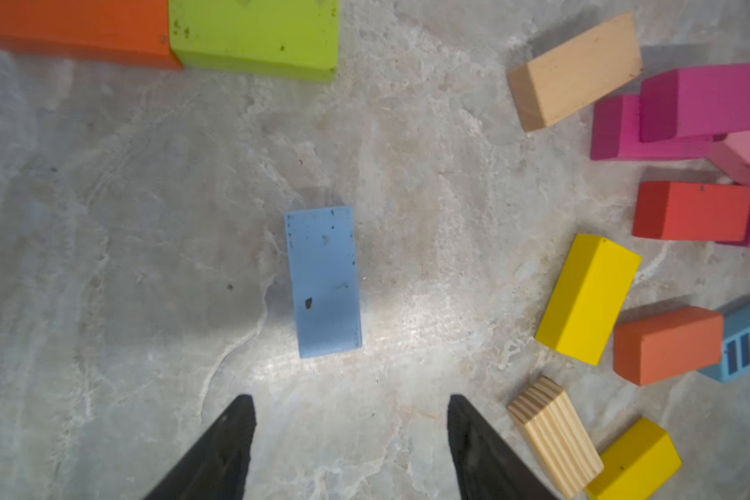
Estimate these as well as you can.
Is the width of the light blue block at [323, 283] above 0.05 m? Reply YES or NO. NO
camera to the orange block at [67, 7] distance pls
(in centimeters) I'd estimate 10.2 cm.
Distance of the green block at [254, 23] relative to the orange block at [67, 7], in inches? About 2.4 in.
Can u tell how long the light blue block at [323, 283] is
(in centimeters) Probably 5.9 cm.
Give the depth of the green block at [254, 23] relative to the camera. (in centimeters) 11.2 cm, roughly.
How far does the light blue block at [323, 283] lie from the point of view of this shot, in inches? Its depth is about 5.0 in.
